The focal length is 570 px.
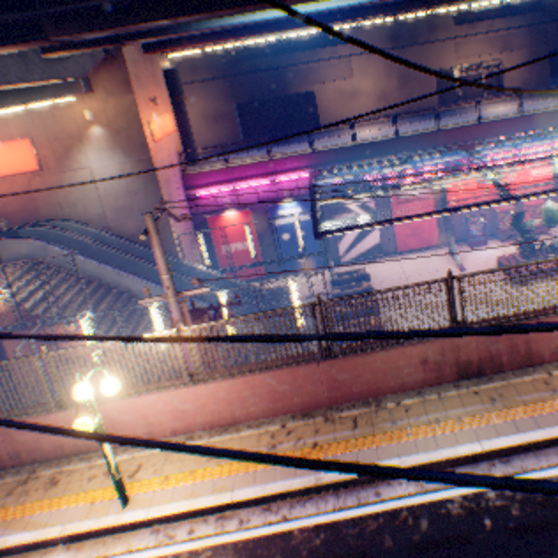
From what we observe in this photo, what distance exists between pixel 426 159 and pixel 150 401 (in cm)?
1836

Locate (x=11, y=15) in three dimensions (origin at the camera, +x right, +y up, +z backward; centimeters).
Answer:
(-616, 628, -1390)

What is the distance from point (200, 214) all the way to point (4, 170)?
9920mm

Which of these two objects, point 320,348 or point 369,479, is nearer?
point 369,479

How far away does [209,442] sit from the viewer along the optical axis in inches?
440

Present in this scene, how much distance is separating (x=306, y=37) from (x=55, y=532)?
4779cm

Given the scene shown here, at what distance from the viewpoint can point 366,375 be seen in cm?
1090

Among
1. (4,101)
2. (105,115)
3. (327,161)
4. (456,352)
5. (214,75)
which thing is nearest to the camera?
(456,352)

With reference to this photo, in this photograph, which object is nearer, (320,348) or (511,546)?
(511,546)

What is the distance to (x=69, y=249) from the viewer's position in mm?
26110

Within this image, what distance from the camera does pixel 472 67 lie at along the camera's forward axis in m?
48.9

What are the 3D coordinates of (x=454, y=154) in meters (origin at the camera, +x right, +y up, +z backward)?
(8.24, 5.84, -24.98)

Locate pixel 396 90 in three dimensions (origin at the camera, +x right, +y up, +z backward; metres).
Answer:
(10.98, 17.48, -49.90)

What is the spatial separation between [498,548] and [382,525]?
1705 mm

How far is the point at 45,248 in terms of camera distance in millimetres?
25797

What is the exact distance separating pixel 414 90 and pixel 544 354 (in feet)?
145

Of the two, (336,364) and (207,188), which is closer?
(336,364)

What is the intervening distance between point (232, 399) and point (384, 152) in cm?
2389

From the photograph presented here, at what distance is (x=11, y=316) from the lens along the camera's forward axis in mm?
22594

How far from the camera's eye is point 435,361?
1072 cm

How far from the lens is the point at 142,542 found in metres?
9.56

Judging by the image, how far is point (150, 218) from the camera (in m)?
12.1

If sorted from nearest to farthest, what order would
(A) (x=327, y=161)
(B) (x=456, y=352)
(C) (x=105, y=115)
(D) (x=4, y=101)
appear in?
(B) (x=456, y=352), (D) (x=4, y=101), (C) (x=105, y=115), (A) (x=327, y=161)
